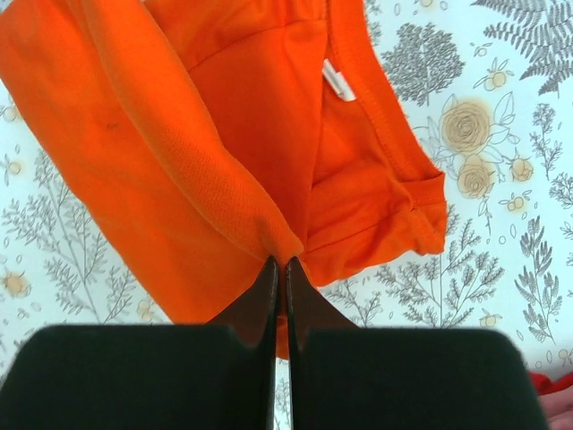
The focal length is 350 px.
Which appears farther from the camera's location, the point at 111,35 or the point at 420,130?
the point at 420,130

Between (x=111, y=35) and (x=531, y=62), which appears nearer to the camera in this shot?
(x=111, y=35)

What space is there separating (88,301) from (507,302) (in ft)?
1.116

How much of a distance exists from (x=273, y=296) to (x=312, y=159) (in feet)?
0.535

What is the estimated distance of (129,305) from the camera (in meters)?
0.277

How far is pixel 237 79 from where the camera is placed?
9.54 inches

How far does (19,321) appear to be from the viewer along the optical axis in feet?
0.902

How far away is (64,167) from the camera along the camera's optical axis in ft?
0.737

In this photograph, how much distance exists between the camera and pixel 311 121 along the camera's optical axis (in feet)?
0.814

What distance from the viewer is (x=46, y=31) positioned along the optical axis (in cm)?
19.9

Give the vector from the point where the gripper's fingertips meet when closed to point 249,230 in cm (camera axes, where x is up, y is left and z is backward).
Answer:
(1.4, 1.4, 0.4)

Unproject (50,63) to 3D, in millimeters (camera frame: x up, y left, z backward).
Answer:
(91, 139, -204)

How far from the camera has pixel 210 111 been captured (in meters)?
0.245

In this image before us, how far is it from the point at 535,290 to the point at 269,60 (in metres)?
0.280

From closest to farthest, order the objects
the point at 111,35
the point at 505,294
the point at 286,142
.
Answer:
the point at 111,35
the point at 286,142
the point at 505,294

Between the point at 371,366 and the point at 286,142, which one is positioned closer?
the point at 371,366

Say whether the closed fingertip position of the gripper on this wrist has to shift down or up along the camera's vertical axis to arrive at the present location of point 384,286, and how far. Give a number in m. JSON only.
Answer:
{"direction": "down", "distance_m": 0.035}

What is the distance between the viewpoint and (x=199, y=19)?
0.770ft

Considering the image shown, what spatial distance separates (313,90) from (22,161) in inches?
8.73

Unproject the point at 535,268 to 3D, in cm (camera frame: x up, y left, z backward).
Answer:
(-4.1, -20.5, -28.7)

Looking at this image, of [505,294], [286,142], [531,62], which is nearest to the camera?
[286,142]

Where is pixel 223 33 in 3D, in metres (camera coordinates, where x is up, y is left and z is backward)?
(0.128, 0.044, -0.240)

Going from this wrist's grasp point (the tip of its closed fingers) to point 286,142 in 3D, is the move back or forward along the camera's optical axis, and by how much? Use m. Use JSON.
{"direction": "forward", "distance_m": 0.094}

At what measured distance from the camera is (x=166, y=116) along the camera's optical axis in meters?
0.144

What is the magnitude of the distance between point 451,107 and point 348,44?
3.65 inches

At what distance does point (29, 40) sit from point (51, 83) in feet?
0.082

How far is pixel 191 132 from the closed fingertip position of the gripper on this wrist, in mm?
67
